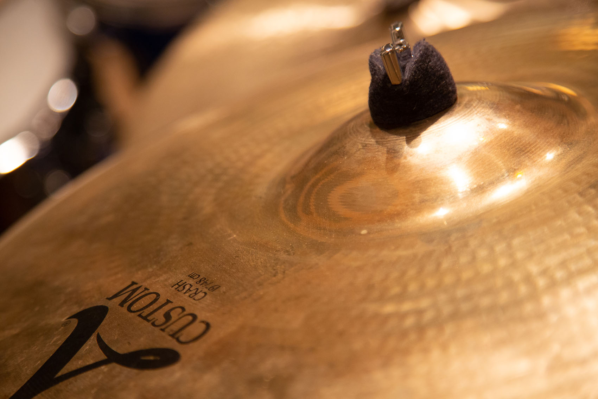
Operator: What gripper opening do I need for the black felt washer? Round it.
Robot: My estimate is 4 centimeters.
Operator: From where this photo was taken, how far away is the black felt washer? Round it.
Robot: The depth is 32 centimeters.
